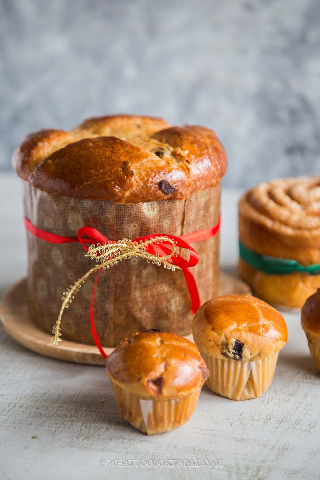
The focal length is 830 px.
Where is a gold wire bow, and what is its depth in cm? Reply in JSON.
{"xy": [113, 259], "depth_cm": 55.5}
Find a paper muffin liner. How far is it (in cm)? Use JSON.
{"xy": [154, 410], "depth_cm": 49.9}
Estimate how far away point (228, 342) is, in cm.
52.6
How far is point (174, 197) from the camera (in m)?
0.562
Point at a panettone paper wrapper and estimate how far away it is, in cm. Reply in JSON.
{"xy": [123, 280], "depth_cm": 57.2}
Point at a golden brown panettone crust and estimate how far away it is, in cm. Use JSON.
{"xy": [122, 160], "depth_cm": 55.4}
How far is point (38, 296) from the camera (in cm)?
60.7
